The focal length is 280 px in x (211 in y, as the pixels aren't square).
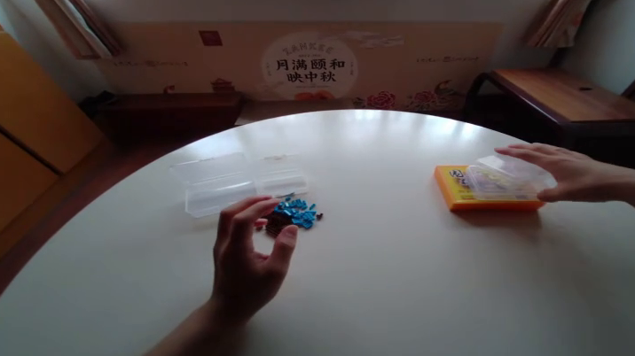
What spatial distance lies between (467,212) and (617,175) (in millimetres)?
174

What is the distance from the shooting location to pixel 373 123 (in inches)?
88.47

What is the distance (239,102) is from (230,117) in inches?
5.82

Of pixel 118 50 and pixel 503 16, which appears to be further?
pixel 118 50

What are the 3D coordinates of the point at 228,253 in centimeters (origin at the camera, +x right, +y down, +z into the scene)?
(-7.6, 8.6, 26.9)

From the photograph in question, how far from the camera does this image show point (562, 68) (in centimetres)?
144.8

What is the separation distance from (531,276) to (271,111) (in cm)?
188.2

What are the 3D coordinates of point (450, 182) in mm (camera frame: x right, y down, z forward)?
(196, 8, 402)

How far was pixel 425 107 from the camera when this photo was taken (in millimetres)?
1960

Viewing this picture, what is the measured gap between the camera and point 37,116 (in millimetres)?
1221

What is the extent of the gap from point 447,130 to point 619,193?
2503 millimetres

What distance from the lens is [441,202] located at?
398 millimetres

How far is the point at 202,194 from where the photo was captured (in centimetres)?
43.5

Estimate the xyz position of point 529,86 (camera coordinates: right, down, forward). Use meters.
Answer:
(1.096, -0.631, 1.295)

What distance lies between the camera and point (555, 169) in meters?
0.30

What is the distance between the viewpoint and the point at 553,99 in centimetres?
117.5

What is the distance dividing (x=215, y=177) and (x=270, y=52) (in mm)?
1509

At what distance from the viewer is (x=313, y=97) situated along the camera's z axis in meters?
1.92

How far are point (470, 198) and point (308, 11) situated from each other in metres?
1.64
